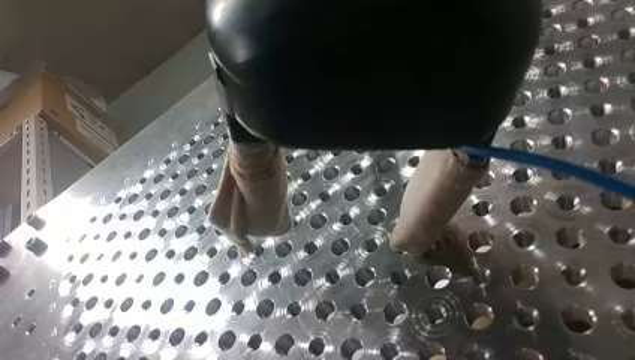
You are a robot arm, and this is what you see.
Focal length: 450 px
Prompt: Compute the depth of pixel 541,54 in camera coordinates.
Response: 8.1 inches

Prompt: How far back is pixel 354,221 relative to pixel 460,263, as seen by the camera?
Response: 1.3 inches

Prompt: how far is it pixel 310,314 to pixel 418,288
Response: 1.7 inches

Prompt: quick q: pixel 478,326 under 14 inches from the cam?
Response: yes

Prompt: I'm wondering how far pixel 354,221 is from pixel 478,326.
Response: 2.7 inches

Prompt: Tell me the distance from the camera to pixel 532,144.
Response: 7.0 inches

